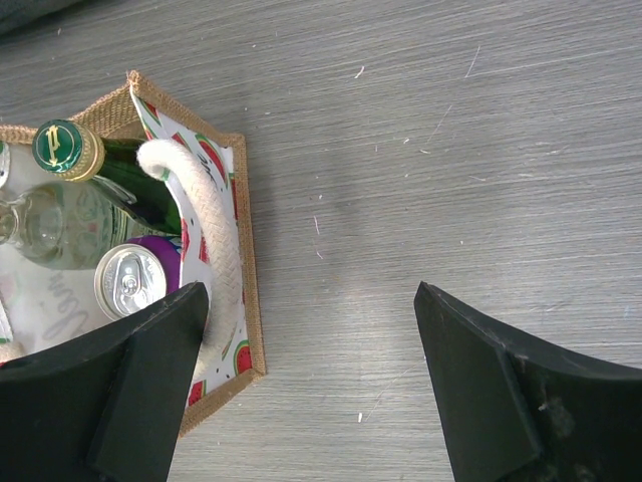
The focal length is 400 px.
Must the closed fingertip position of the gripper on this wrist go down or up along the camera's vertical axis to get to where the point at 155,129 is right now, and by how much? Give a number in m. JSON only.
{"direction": "up", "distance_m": 0.086}

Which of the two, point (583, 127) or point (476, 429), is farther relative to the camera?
point (583, 127)

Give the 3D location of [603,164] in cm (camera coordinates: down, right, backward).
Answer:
(-6.3, 22.3, -30.2)

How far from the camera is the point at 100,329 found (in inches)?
3.82

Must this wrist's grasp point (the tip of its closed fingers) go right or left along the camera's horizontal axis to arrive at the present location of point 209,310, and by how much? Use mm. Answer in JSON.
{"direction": "left", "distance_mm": 38}

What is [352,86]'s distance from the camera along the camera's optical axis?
341 mm

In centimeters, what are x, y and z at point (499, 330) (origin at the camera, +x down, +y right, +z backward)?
(2.1, 4.5, -9.6)

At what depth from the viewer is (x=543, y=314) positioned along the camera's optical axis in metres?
0.311

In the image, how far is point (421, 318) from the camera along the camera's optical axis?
0.143 meters

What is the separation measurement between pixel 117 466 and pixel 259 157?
30.2 centimetres

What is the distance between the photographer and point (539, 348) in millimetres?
84

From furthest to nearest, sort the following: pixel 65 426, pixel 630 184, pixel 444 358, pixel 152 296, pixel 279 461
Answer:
1. pixel 279 461
2. pixel 630 184
3. pixel 152 296
4. pixel 444 358
5. pixel 65 426

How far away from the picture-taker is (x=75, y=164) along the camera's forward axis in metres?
0.183

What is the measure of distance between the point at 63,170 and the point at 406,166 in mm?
248

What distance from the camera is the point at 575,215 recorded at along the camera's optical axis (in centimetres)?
30.6

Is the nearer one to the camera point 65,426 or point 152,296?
point 65,426

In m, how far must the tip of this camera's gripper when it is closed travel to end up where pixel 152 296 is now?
0.147

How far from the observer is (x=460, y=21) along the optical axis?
32.2 cm

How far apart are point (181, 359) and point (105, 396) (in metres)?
0.043

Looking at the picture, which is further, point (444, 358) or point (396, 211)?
point (396, 211)

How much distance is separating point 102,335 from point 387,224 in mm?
270

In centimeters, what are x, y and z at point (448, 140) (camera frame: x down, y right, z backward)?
(-8.7, 11.0, -32.5)

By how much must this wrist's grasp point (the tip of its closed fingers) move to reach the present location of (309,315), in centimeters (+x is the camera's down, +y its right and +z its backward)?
(4.5, -0.3, -20.1)

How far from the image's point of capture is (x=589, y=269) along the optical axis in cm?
30.4

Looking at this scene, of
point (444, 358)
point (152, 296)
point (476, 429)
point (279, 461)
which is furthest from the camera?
point (279, 461)

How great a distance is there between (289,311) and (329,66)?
0.219 m

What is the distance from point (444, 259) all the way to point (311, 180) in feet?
0.435
